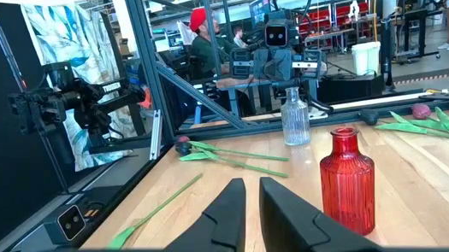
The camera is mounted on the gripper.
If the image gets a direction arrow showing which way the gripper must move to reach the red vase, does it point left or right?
right
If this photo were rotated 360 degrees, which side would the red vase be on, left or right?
right
